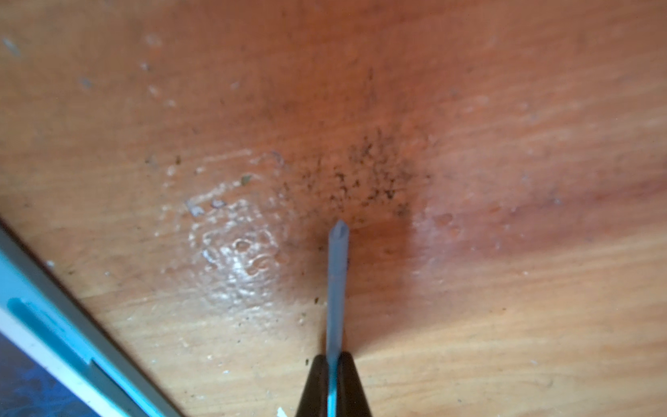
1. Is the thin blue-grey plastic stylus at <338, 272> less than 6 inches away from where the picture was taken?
yes
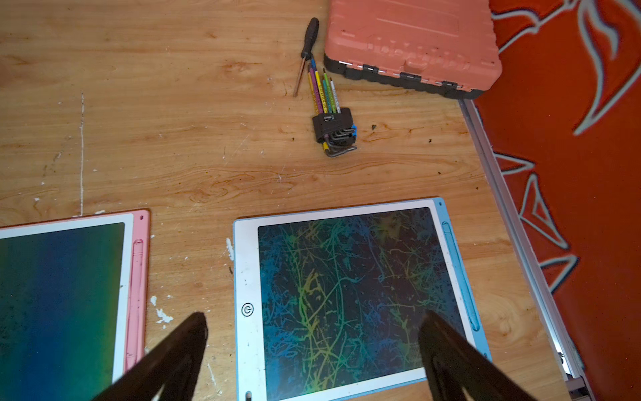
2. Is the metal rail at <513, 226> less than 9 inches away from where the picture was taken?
no
